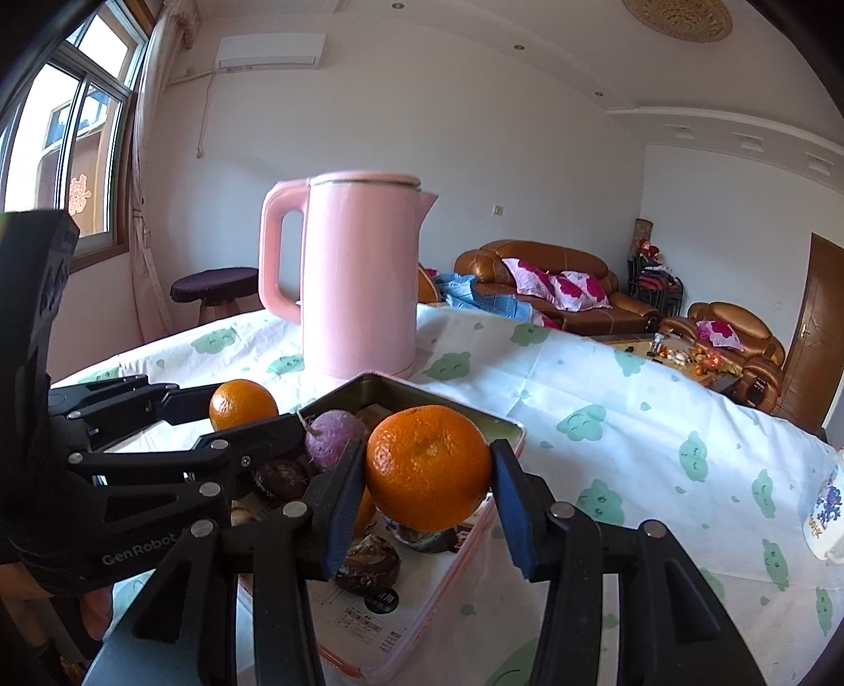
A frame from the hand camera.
Suppose both were swapped for identical balls at the same spots. Which ball would appear tinier, the dimpled round orange near (429,465) or the kettle?
a: the dimpled round orange
b: the kettle

b

In a depth visualization where nearer surfaces are drawn brighter, which would appear brighter, the dimpled round orange near (429,465) or the kettle?
a: the dimpled round orange
b: the kettle

a

If the photo is revealed on screen with an upward wipe, which of the dimpled round orange near (429,465) or the kettle shows up first?
a: the kettle
b: the dimpled round orange

b

